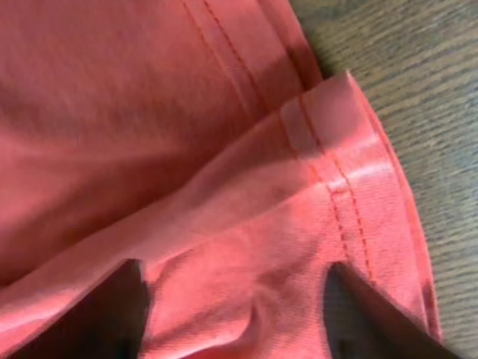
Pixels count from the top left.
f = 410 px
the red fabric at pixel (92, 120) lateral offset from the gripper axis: left 2 inches
